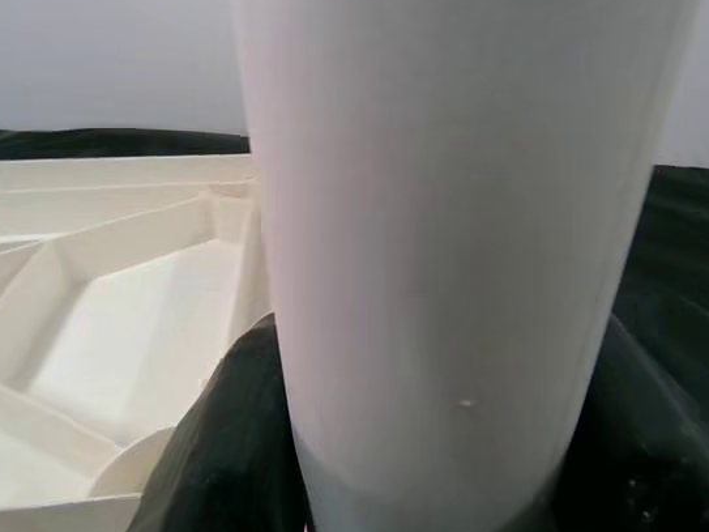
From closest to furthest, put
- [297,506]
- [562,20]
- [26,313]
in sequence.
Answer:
[562,20]
[297,506]
[26,313]

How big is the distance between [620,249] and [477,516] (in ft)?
0.108

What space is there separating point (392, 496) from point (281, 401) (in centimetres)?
1.6

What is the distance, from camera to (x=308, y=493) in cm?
6.4

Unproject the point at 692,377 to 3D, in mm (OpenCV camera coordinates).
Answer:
(189, 62, 289)

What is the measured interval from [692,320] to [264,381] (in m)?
0.355

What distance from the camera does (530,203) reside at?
0.165ft

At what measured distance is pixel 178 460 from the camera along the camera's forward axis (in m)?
0.057

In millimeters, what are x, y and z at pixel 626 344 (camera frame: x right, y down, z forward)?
(33, 10, 63)

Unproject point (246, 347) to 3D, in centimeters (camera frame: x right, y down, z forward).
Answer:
(-1.4, 1.1, 6.9)

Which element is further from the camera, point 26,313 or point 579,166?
point 26,313

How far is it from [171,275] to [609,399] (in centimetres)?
29.1

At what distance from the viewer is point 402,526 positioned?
58mm

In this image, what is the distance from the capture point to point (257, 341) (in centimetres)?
7.0

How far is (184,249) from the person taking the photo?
33.0 cm

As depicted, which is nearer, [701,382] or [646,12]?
[646,12]

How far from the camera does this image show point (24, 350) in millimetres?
252

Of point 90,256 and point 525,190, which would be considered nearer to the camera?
point 525,190

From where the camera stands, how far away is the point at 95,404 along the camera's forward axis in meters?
0.224

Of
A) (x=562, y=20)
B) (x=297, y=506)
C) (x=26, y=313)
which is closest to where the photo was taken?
(x=562, y=20)

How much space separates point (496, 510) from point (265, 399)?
0.028 meters

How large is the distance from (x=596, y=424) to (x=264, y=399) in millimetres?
37

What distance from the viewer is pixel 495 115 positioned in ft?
0.151
